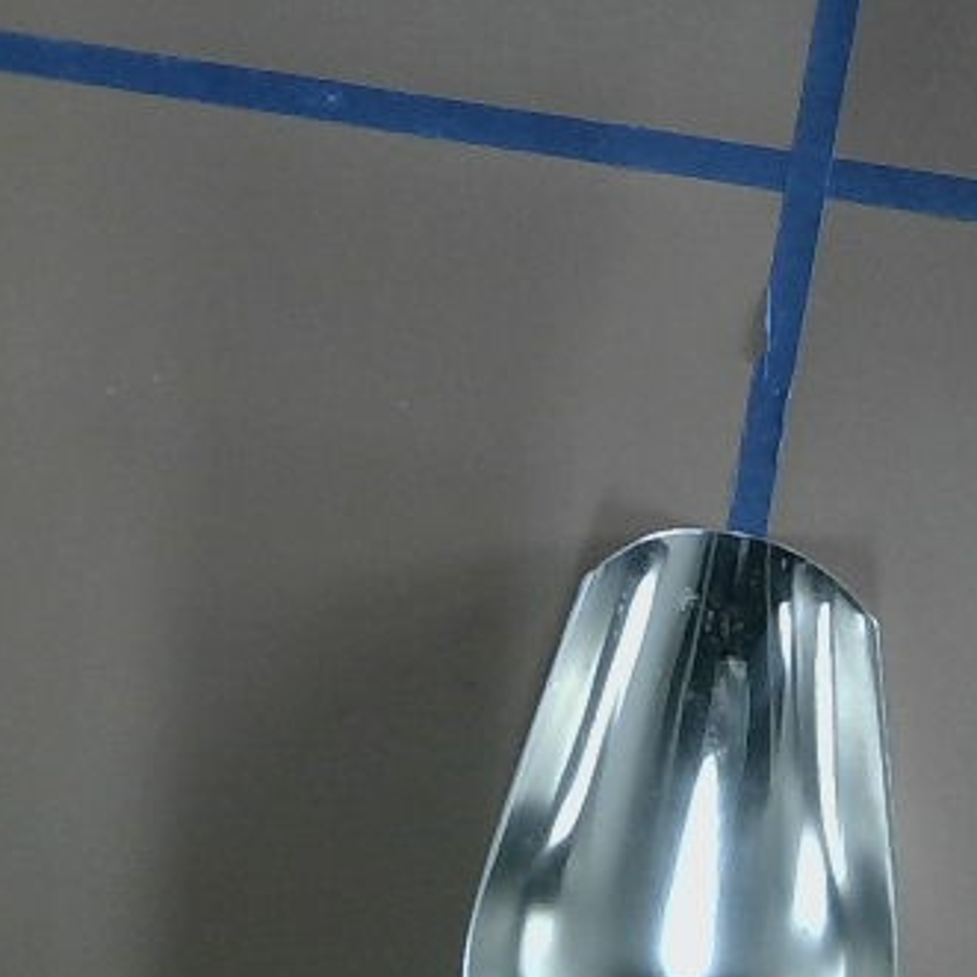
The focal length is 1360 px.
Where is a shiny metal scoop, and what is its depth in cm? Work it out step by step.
Position in the image: (680, 934)
Endpoints: (488, 864), (889, 864)
Apparent size = 889 - 488 = 401 px
True size ≈ 9.3 cm
Depth = focal length * true size / apparent size = 1360 * 9.3 / 401 = 31.5 cm
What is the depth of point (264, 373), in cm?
33.8
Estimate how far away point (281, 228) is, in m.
0.336
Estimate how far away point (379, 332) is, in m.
0.336
